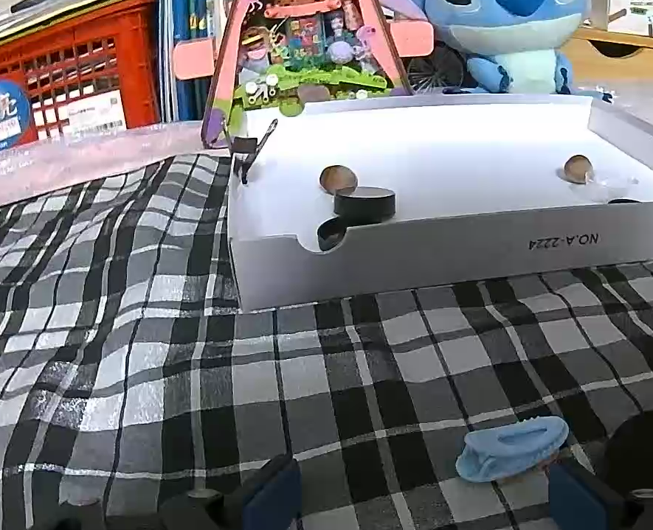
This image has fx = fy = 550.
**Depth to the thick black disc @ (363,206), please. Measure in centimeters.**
29.0 centimetres

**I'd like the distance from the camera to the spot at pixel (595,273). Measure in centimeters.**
24.0 centimetres

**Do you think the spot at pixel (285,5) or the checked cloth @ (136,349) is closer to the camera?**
The checked cloth @ (136,349)

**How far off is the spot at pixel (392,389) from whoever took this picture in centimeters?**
18.9 centimetres

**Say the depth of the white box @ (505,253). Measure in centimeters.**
23.6 centimetres

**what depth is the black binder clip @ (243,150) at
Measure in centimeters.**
33.1 centimetres

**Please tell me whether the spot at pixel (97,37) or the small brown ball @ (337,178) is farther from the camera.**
The spot at pixel (97,37)

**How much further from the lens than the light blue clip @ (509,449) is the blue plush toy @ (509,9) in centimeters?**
26.5 centimetres

